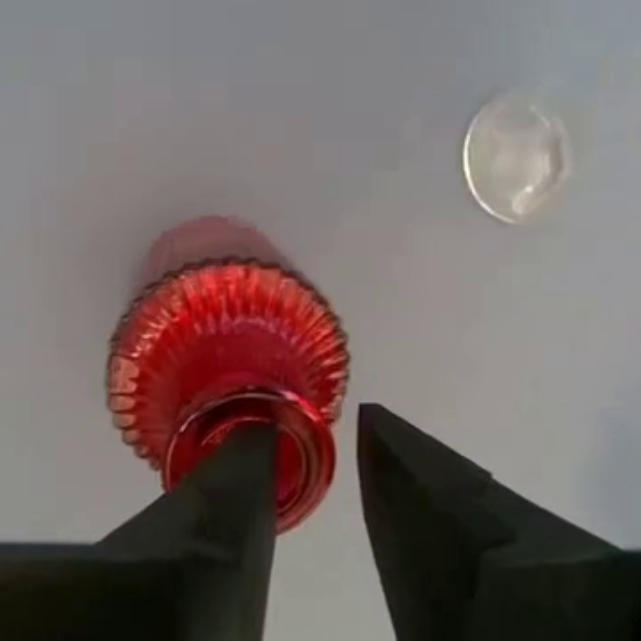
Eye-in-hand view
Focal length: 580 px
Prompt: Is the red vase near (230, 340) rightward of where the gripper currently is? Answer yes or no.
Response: no

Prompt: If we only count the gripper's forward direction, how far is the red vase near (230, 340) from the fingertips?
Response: Something like 3.4 centimetres.

